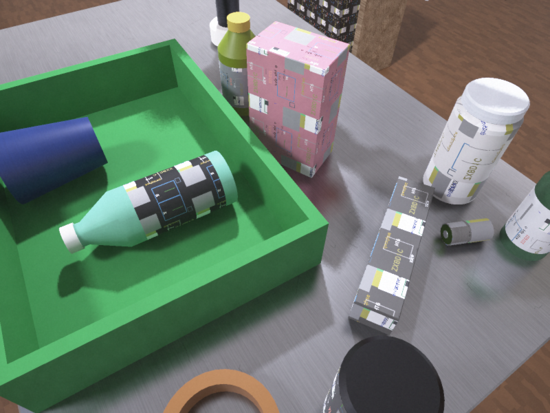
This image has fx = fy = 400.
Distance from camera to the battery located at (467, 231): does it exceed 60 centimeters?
no

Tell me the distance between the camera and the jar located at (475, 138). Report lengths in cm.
I'd estimate 41.4 centimeters.

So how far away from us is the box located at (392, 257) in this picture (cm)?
The depth is 40.3 centimeters.

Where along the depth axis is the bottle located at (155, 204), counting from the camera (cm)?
The bottle located at (155, 204) sits about 41.4 centimeters away.

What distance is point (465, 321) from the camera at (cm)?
Around 40.2 centimeters.

